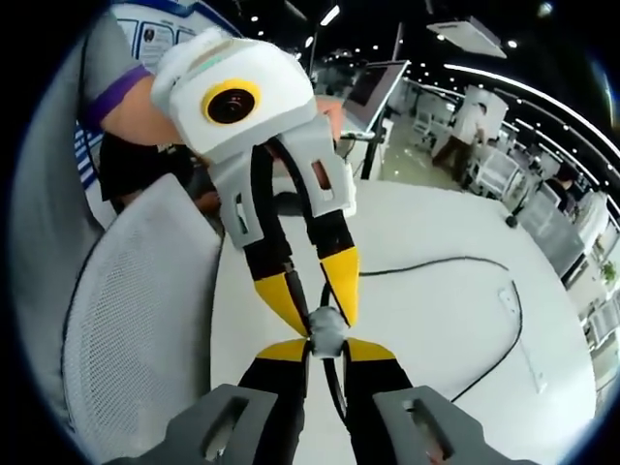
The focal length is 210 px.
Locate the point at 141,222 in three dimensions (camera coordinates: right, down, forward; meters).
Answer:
(-0.234, -0.025, 0.197)

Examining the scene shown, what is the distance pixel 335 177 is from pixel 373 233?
1.084 ft

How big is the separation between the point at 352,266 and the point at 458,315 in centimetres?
32.1

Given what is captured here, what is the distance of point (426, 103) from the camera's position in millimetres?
3713

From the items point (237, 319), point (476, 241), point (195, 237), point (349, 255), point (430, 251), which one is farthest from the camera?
point (476, 241)

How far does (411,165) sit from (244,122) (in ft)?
11.524

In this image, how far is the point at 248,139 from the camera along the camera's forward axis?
104 millimetres

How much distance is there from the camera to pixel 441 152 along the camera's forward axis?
115.99 inches

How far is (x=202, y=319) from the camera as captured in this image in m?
0.263

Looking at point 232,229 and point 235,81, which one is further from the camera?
point 232,229

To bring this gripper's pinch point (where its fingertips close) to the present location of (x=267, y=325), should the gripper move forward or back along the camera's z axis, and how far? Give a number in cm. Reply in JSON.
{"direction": "forward", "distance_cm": 13.8}

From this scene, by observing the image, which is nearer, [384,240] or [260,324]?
[260,324]

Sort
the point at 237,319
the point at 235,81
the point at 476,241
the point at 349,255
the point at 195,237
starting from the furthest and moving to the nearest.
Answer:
the point at 476,241
the point at 195,237
the point at 237,319
the point at 349,255
the point at 235,81

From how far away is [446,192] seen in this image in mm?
652

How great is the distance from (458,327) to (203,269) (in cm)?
45.1

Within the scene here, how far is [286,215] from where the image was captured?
434 mm

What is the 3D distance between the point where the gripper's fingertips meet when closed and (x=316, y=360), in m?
0.144

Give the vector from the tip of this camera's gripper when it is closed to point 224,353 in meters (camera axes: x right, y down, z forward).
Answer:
(-0.129, 0.087, 0.097)

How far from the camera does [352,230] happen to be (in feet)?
1.399

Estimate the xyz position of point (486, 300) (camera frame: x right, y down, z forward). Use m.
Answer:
(0.360, 0.128, 0.319)

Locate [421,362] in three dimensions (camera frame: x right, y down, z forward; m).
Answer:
(0.150, 0.178, 0.235)

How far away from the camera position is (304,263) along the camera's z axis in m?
0.350

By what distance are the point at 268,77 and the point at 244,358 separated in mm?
283

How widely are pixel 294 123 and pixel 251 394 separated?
0.132 m

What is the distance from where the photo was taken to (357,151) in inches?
67.91

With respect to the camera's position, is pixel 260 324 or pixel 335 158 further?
pixel 260 324

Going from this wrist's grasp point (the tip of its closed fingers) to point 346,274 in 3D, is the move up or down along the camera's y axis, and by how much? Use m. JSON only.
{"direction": "up", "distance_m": 0.043}
